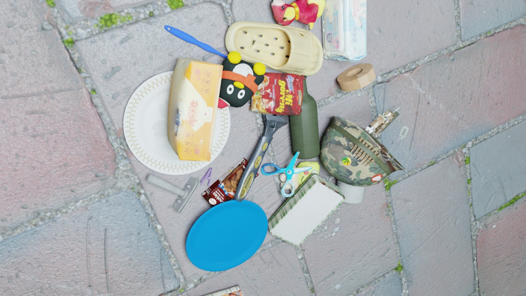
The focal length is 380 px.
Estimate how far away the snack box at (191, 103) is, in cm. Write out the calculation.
Endpoints: (198, 61), (185, 160)
Physical size ≈ 20.7 cm
Apparent size = √((198 - 185)² + (160 - 61)²) = 100 px
Depth = focal length × physical size / apparent size = 380 × 20.7 / 100 = 78.7 cm
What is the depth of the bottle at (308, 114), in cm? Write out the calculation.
Endpoints: (304, 76), (310, 158)
Physical size ≈ 20.7 cm
Apparent size = √((310 - 304)² + (158 - 76)²) = 82 px
Depth = focal length × physical size / apparent size = 380 × 20.7 / 82 = 95.9 cm
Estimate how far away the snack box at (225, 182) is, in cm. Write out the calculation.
Endpoints: (204, 198), (248, 161)
Physical size ≈ 14.6 cm
Apparent size = √((248 - 204)² + (198 - 161)²) = 57 px
Depth = focal length × physical size / apparent size = 380 × 14.6 / 57 = 97.3 cm
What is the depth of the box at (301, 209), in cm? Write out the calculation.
Endpoints: (331, 182), (278, 237)
Physical size ≈ 20.7 cm
Apparent size = √((331 - 278)² + (237 - 182)²) = 76 px
Depth = focal length × physical size / apparent size = 380 × 20.7 / 76 = 103.5 cm
